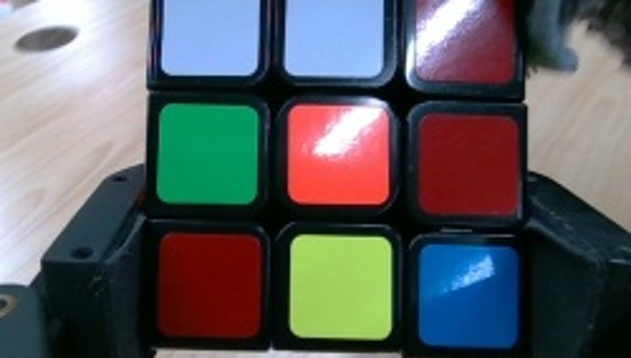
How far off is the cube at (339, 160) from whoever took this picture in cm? The cube at (339, 160) lies at roughly 8.4 centimetres from the camera.
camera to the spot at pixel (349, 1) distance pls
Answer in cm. The spot at pixel (349, 1) has a depth from the camera of 8.6 centimetres.
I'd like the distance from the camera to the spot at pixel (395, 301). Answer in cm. The spot at pixel (395, 301) sits 8.1 centimetres from the camera.
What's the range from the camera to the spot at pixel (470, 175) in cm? The depth at the spot at pixel (470, 175) is 8.4 centimetres.
